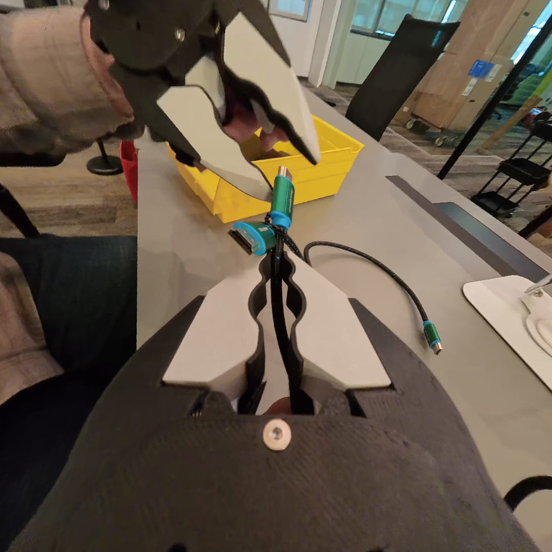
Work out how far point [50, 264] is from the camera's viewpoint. Around 281 millimeters.
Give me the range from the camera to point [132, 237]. Around 373 millimeters.
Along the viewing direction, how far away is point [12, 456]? Around 187 millimeters.
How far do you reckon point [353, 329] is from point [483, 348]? Around 340 millimeters.
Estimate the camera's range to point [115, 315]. Around 297 millimeters.
